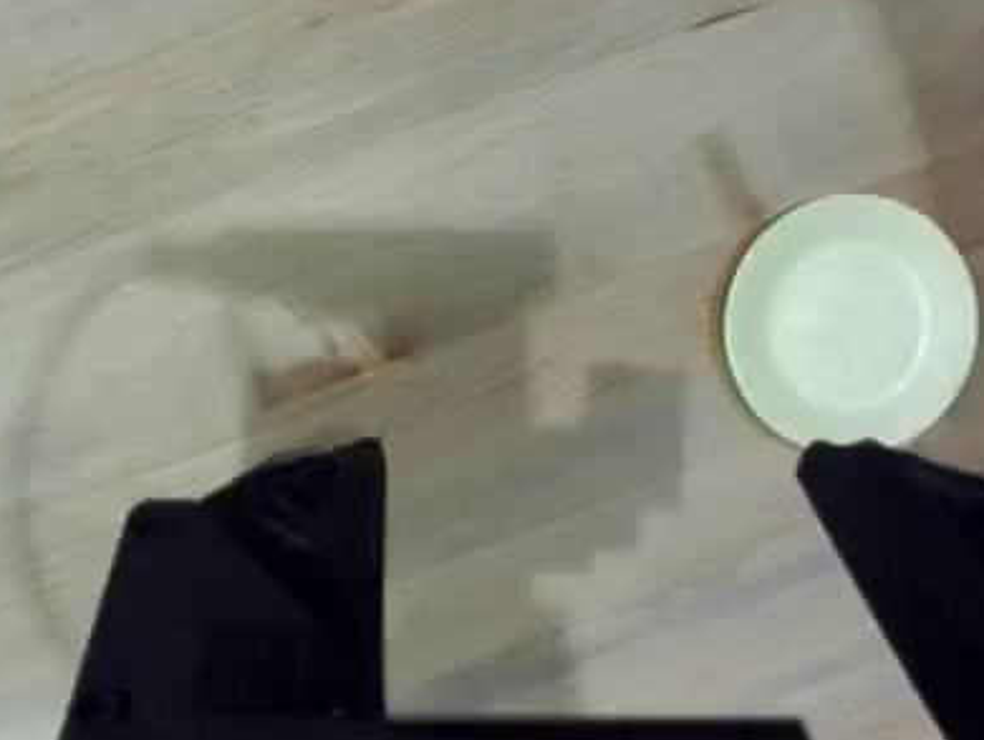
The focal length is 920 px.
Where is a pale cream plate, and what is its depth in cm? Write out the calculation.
Pixel: (851, 299)
Edge pixels: (722, 323), (977, 316)
Size in the image = sqrt((977 - 722)^2 + (323 - 316)^2) = 255 px
Real size: about 11.5 cm
Depth = focal length * real size / size in the image = 920 * 11.5 / 255 = 41.5 cm
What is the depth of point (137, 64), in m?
0.388
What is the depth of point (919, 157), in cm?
41.2
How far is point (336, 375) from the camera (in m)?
0.399
